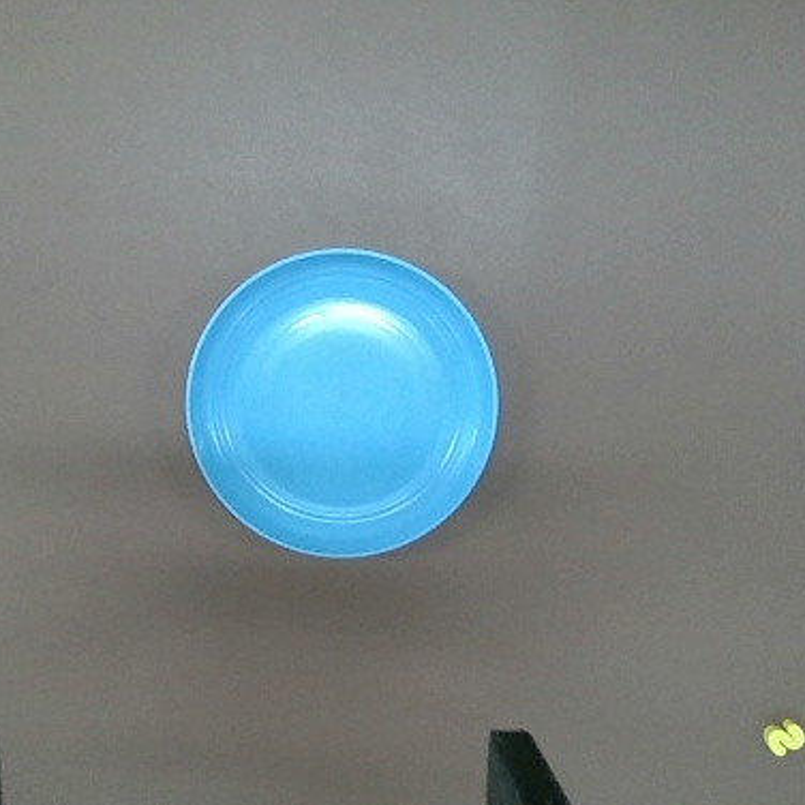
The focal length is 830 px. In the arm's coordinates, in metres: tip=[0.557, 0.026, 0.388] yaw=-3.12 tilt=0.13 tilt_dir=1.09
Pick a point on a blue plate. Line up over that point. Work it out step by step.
Blue plate: pixel (343, 403)
Going straight down, the gripper lands at: (318, 413)
Error right in the picture ≈ 0.016 m
Error up in the picture ≈ 0.007 m
Picture right, in the arm's axes = (cos(yaw), sin(yaw)) = (cos(-3.12), sin(-3.12)) = (-1.000, -0.022)
Picture up, in the arm's axes = (-sin(yaw), cos(yaw)) = (0.022, -1.000)
Move = error right × picture right + error up × picture up = 0.016 × (-1.000, -0.022) + 0.007 × (0.022, -1.000) = (-0.016, -0.007) m
Target = tip + move = (0.557, 0.026) + (-0.016, -0.007) = (0.541, 0.019) m
Distance to move = √((-0.016)² + (-0.007)²) = 0.017 m
Already lined up (within 0.02 m)? 0.017 < 0.02, so yes
